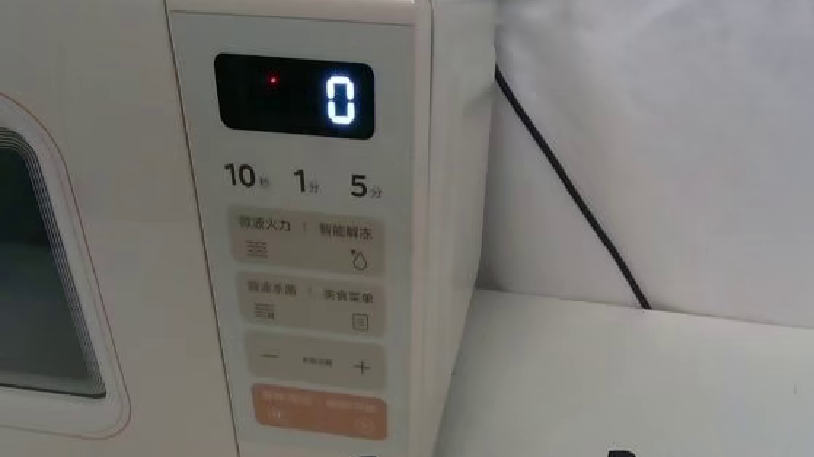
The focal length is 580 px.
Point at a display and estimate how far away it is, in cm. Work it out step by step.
Pixel: (270, 95)
Endpoints: (218, 90), (373, 102)
Apparent size = sqrt((373 - 218)^2 + (102 - 90)^2) = 155 px
Actual size: about 5.2 cm
Depth = focal length * actual size / apparent size = 580 * 5.2 / 155 = 19.5 cm
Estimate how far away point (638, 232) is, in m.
0.493
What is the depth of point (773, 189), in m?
0.456
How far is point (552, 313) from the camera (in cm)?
51.0
